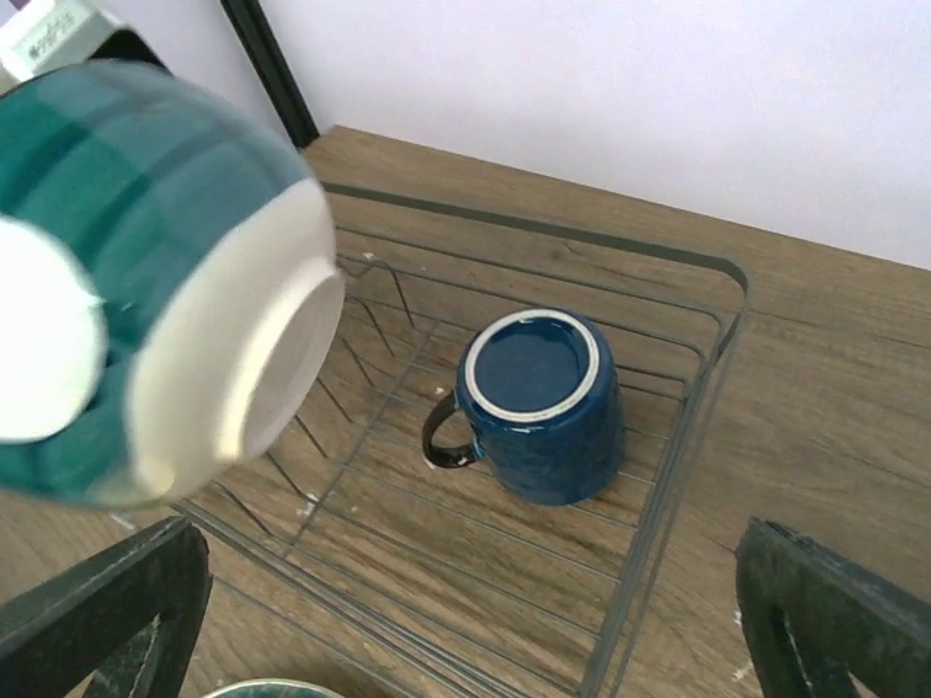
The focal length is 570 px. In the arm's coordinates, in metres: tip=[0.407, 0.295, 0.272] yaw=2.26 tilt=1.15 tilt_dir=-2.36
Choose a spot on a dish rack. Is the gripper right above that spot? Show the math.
Dish rack: pixel (454, 588)
Spot straight below the gripper: below the image
Error right in the image ≈ -0.062 m
Error up in the image ≈ 0.074 m
Image right, in the arm's axes = (cos(yaw), sin(yaw)) = (cos(2.26), sin(2.26)) = (-0.636, 0.772)
Image up, in the arm's axes = (-sin(yaw), cos(yaw)) = (-0.772, -0.636)
Move = error right · image right + error up · image up = -0.062 · (-0.636, 0.772) + 0.074 · (-0.772, -0.636) = (-0.018, -0.095) m
Goal = tip + move = (0.407, 0.295) + (-0.018, -0.095) = (0.389, 0.200) m
Length of the move = √((-0.018)² + (-0.095)²) = 0.097 m
Lined up (within 0.02 m)? 0.097 ≥ 0.02, so no
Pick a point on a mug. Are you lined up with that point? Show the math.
Mug: pixel (538, 391)
Spot straight below the gripper: below the image
Error right in the image ≈ 0.006 m
Error up in the image ≈ 0.133 m
Image right, in the arm's axes = (cos(yaw), sin(yaw)) = (cos(2.26), sin(2.26)) = (-0.636, 0.772)
Image up, in the arm's axes = (-sin(yaw), cos(yaw)) = (-0.772, -0.636)
Move = error right · image right + error up · image up = 0.006 · (-0.636, 0.772) + 0.133 · (-0.772, -0.636) = (-0.106, -0.080) m
Goal = tip + move = (0.407, 0.295) + (-0.106, -0.080) = (0.301, 0.215) m
Length of the move = √((-0.106)² + (-0.080)²) = 0.133 m
Lined up (within 0.02 m)? 0.133 ≥ 0.02, so no
